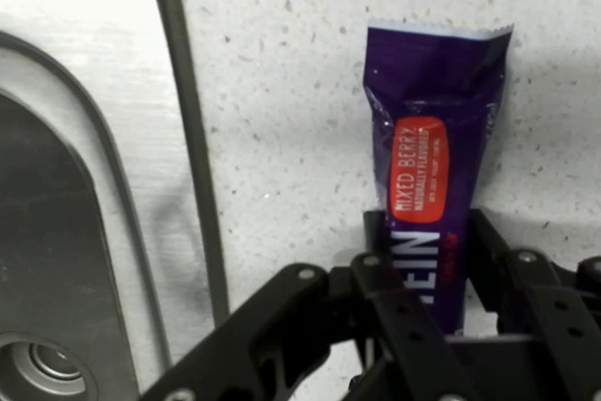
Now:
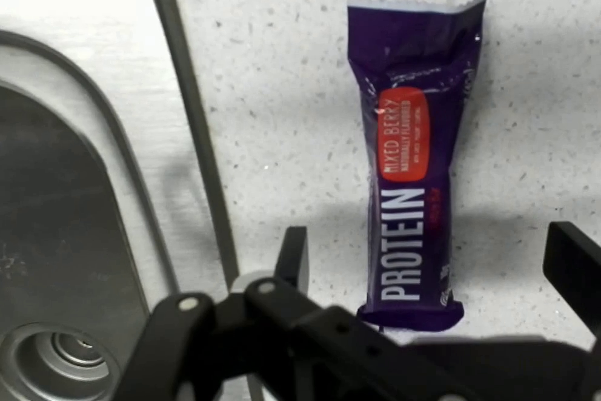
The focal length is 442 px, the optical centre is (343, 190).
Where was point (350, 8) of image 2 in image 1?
[371, 29]
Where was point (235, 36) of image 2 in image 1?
[244, 53]
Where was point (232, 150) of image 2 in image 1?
[231, 175]
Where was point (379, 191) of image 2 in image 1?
[388, 232]
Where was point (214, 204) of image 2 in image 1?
[207, 232]
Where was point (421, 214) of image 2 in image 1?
[435, 263]
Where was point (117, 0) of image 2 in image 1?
[119, 6]
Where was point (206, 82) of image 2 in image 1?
[209, 100]
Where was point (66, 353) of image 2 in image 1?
[44, 365]
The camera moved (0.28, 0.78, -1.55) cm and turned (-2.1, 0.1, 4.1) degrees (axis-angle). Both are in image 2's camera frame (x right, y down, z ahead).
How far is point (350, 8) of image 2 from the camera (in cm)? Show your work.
Match in image 1: (371, 29)
Lens distortion: small
Corrected for the turn = (371, 29) rotated by (2.1, -0.1, -4.1) degrees = (358, 9)
Disparity in x = 358 - 350 = 8 px, too small to triangulate
Depth ≈ 15.5 cm
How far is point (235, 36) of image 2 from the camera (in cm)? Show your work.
Match in image 1: (244, 53)
Lens distortion: small
Corrected for the turn = (244, 53) rotated by (2.1, -0.1, -4.1) degrees = (232, 43)
Disparity in y = 43 - 36 = 7 px, too small to triangulate
Depth ≈ 16.9 cm
